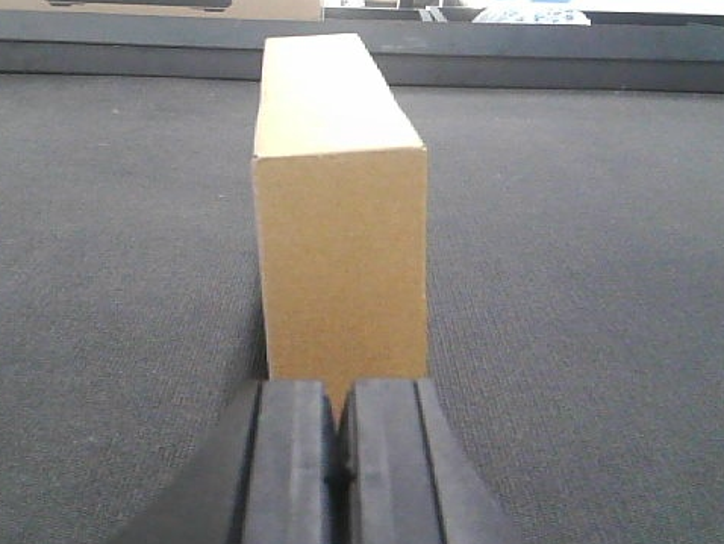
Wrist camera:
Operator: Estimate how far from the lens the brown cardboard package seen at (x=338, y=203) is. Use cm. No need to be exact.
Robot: It's 25 cm away.
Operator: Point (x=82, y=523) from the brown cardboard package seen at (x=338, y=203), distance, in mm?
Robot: Estimated: 163 mm.
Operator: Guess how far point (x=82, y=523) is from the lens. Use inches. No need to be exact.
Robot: Around 12 in.
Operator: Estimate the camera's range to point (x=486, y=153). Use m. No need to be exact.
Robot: Roughly 0.71 m from the viewpoint.
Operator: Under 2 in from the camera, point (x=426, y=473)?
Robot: Nope
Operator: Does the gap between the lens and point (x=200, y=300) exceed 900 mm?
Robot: Nope
